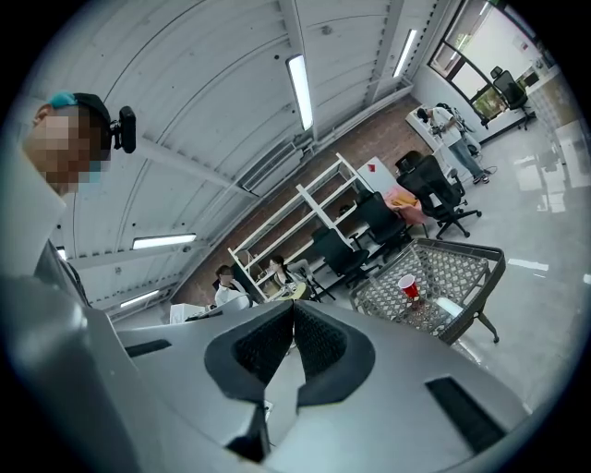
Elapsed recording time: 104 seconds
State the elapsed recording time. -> The elapsed recording time is 104 seconds.
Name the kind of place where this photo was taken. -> An office or workshop space
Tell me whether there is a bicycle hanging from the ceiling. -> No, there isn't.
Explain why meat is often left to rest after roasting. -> Resting lets the juices settle back through the meat, so less runs out when it is cut.
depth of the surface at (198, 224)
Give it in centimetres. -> The depth of the surface at (198, 224) is 251cm.
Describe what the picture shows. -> A fisheye view past a gripper's dark jaws shows a tilted room with a red cup on a patterned table, black office chairs, white shelving and several people.
